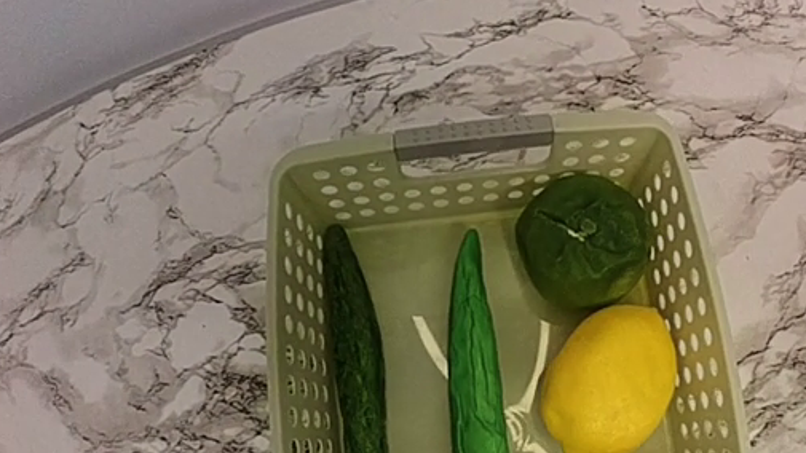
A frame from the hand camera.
Operator: Let's figure out how wide the yellow fruit at pixel [608, 391] is. In millimeters, please. No need to be exact. Write numbers in words.
Robot: seventy-eight millimetres
Operator: Say which is more distant from the camera: the basket at pixel [406, 192] or the yellow fruit at pixel [608, 391].
Robot: the basket
Operator: Taking depth into account, what's the distance between the yellow fruit at pixel [608, 391] and the basket at pixel [406, 192]? In millimeters, please. No need to be exact. Write numbers in words.
Robot: one hundred fifty-three millimetres
